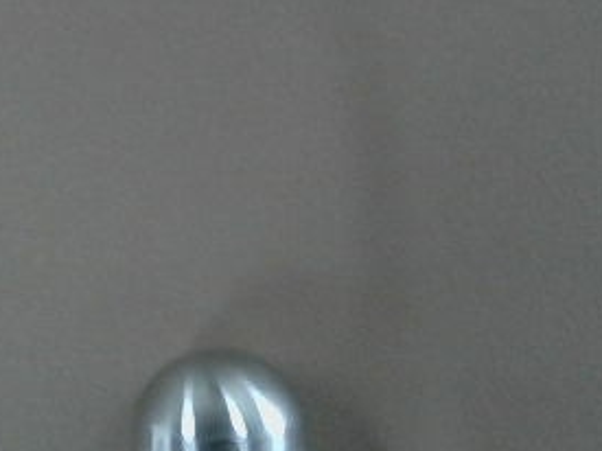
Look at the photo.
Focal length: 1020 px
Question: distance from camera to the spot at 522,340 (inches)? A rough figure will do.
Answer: 6 in.

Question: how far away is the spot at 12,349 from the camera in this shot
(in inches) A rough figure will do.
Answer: 6 in.

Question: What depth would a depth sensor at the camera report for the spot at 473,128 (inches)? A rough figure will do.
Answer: 6 in.

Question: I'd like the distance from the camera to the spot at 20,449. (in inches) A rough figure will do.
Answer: 6 in.

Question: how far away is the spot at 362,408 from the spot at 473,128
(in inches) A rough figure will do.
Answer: 2 in.

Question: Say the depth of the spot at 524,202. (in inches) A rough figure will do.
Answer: 6 in.

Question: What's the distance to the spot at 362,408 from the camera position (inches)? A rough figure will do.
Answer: 6 in.

